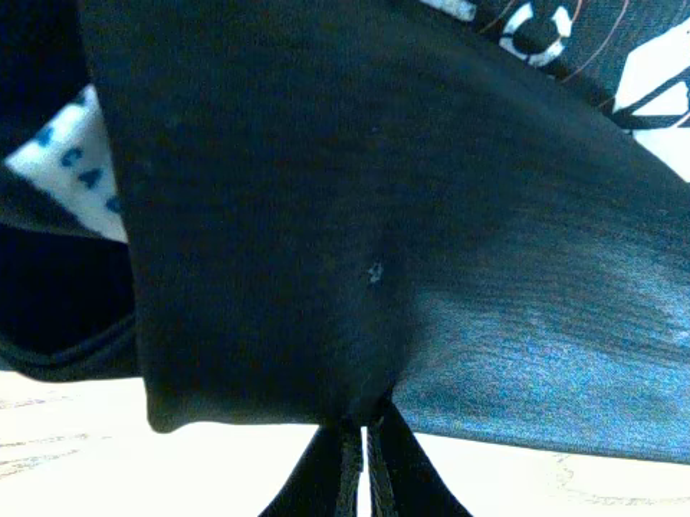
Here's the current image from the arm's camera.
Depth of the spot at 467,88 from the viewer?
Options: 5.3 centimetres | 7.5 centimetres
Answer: 7.5 centimetres
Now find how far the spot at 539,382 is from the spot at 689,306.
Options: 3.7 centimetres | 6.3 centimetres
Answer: 3.7 centimetres
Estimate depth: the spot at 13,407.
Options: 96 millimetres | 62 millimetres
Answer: 96 millimetres
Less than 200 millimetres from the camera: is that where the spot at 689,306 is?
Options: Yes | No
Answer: Yes
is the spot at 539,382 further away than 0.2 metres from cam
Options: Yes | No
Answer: No
